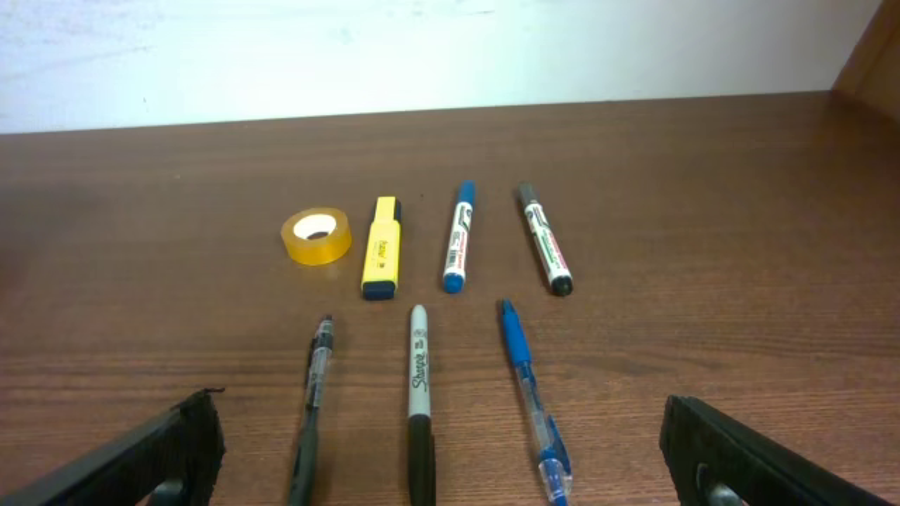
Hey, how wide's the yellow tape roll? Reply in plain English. The width of the yellow tape roll is 5.2 cm.
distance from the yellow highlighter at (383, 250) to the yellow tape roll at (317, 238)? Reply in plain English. The straight-line distance between the yellow highlighter at (383, 250) and the yellow tape roll at (317, 238) is 6.6 cm.
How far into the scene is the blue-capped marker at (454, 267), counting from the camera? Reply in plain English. Measured from the camera, the blue-capped marker at (454, 267) is 33.6 cm away.
